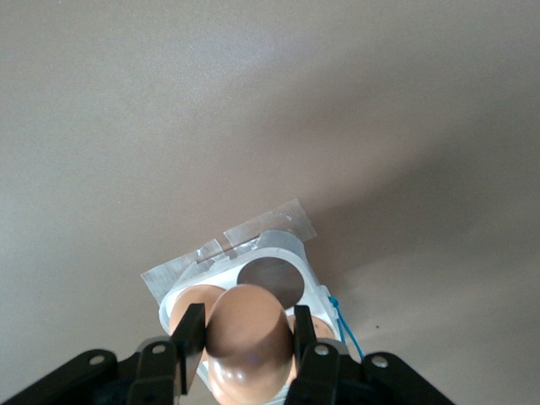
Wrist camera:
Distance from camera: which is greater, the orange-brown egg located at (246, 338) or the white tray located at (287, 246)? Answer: I'd go with the white tray.
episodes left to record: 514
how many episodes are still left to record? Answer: there are 514 episodes left to record.
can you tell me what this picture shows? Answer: a black two-fingered gripper is holding a brown egg above a white holder with more brown eggs in it, taped to a plain greyish surface.
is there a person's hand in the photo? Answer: no, there's no hand in view.
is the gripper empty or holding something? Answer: holding something
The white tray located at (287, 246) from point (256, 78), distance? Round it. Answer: Roughly 4 inches.
